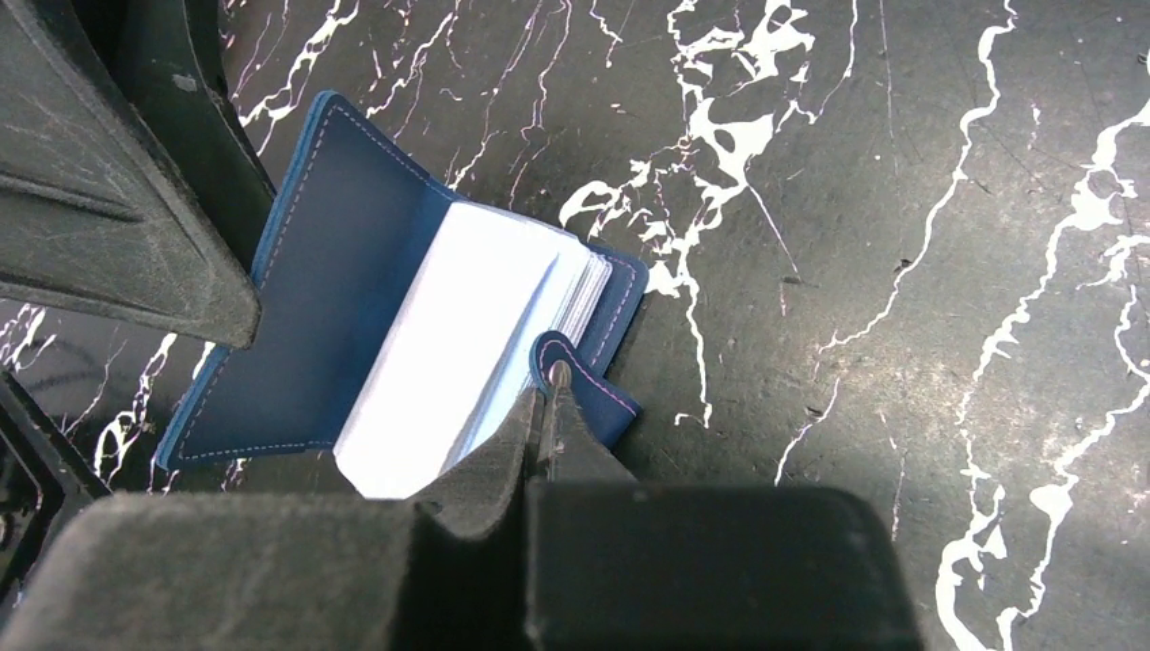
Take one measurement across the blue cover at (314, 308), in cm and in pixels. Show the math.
Actual size: about 10.1 cm
Edges: (248, 456), (390, 142)
Size in the image = sqrt((390 - 248)^2 + (456 - 142)^2) = 345 px
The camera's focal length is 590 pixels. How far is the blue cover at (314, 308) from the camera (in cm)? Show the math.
Depth = focal length * actual size / size in the image = 590 * 10.1 / 345 = 17.3 cm
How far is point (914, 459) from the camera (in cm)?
14.4
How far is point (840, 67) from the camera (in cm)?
17.3
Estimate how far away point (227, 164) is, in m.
0.177
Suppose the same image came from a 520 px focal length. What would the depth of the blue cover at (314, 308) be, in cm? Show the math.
Depth = focal length * actual size / size in the image = 520 * 10.1 / 345 = 15.2 cm
